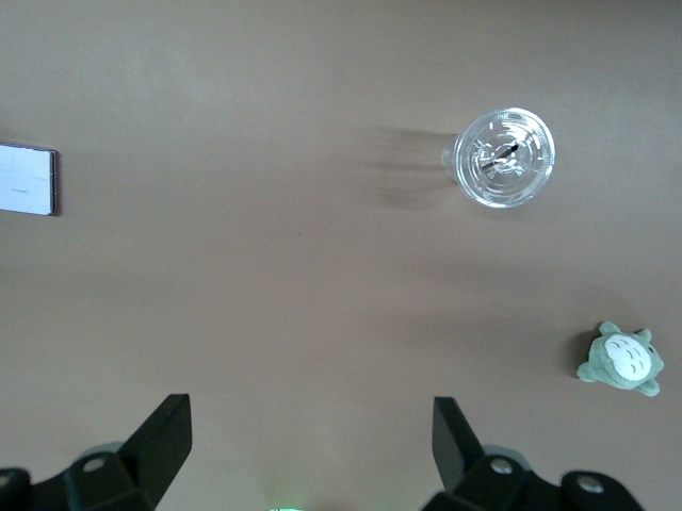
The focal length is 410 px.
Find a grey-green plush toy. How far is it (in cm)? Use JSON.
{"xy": [623, 361], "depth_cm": 54.9}
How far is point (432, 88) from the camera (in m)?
0.527
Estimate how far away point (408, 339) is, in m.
0.609
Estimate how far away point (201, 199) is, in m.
0.558
